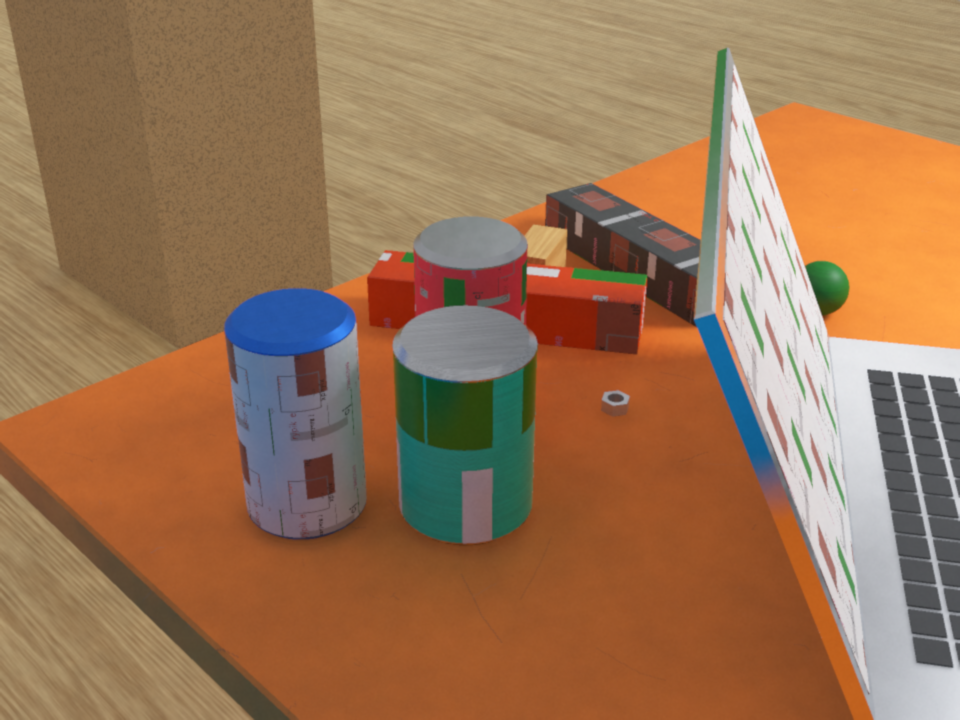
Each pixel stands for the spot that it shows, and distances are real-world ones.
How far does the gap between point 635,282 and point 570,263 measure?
0.124 m

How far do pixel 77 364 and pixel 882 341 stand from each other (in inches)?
67.35

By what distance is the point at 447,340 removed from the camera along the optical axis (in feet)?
1.910

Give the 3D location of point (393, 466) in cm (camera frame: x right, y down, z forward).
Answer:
(-5.1, 6.3, 67.5)

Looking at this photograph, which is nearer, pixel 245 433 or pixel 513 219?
pixel 245 433

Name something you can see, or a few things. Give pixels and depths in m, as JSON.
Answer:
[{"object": "nut", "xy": [615, 403], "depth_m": 0.719}, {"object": "can", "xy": [298, 411], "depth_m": 0.571}]

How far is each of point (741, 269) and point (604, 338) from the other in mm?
293

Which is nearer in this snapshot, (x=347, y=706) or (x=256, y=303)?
(x=347, y=706)

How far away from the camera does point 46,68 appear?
7.148 ft

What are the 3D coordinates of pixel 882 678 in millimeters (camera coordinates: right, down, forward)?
(181, 143, 517)

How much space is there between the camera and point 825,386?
67.3cm

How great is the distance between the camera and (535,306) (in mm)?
784

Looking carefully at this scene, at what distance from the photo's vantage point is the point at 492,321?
0.599 meters

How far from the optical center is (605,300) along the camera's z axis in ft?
2.529

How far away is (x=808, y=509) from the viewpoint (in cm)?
48.2

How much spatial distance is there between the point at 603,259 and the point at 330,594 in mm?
405

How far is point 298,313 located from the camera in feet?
1.907
